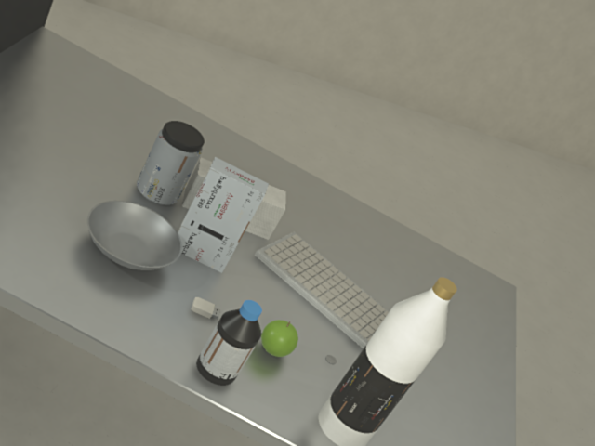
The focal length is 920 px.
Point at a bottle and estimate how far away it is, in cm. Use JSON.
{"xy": [388, 366], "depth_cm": 129.9}
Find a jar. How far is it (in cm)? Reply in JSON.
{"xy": [170, 163], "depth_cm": 160.2}
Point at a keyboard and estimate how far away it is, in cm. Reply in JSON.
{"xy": [324, 287], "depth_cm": 166.4}
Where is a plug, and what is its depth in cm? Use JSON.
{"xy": [204, 308], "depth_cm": 147.2}
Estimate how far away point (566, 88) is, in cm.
439.3
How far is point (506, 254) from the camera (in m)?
3.568
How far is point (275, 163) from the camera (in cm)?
197.2
